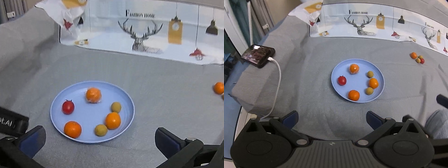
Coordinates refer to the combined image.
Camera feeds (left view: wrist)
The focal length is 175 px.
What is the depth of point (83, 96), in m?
0.451
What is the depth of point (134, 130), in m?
0.371
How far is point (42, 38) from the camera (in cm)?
52.8
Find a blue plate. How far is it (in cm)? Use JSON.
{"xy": [127, 102], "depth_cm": 41.6}
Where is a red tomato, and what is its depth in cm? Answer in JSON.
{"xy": [67, 107], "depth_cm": 40.0}
